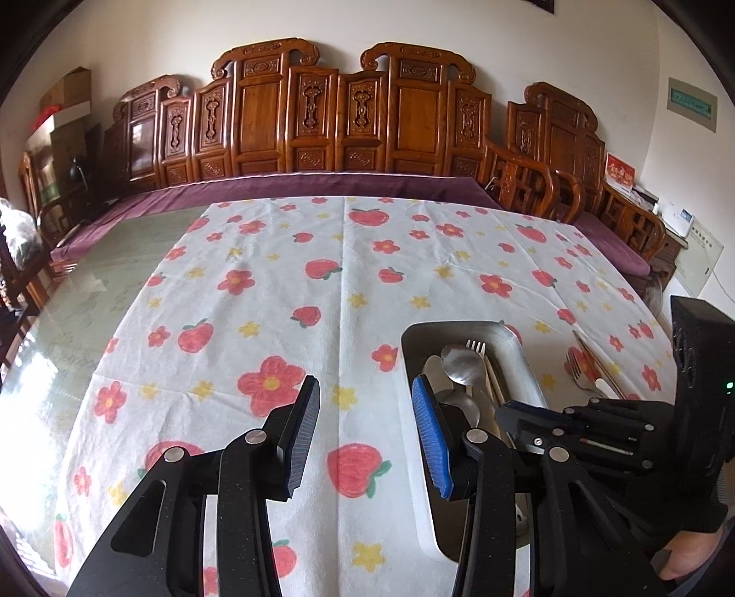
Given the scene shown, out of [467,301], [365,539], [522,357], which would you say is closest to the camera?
[365,539]

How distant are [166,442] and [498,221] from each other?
709 millimetres

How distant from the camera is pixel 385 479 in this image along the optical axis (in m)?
0.203

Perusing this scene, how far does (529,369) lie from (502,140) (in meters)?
1.328

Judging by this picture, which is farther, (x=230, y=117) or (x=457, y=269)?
(x=230, y=117)

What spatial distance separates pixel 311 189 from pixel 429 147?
0.575m

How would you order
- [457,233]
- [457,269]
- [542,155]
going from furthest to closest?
[542,155] > [457,233] > [457,269]

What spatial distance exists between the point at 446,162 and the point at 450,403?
1.179 m

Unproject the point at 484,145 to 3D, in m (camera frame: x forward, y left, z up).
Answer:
(1.043, -0.534, 0.762)

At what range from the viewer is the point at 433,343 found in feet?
0.888

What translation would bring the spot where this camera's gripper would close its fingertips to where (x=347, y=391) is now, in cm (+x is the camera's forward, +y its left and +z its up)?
(13.2, 1.8, -4.1)

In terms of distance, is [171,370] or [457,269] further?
[457,269]

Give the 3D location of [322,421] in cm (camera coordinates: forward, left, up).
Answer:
(23.8, 4.0, -9.7)

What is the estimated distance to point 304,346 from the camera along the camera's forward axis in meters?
0.299

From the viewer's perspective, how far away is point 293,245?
442 mm

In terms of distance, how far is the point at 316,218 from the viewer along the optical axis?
516 mm

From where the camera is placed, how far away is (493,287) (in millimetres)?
395

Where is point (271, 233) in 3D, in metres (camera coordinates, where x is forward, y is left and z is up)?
(0.469, 0.169, 0.140)

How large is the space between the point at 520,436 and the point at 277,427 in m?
0.142

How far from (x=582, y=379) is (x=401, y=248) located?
33.9 centimetres

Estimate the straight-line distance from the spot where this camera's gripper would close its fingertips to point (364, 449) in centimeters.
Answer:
12.3

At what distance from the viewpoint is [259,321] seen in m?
0.321

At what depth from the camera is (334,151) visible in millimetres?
1074

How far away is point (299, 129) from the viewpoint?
1.012 meters

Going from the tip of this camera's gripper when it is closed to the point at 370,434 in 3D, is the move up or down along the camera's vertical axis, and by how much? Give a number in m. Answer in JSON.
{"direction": "down", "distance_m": 0.072}

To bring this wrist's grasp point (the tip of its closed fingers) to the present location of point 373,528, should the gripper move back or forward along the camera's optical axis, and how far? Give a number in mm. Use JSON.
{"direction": "forward", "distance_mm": 41}

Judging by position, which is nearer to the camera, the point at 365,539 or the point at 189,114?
the point at 365,539
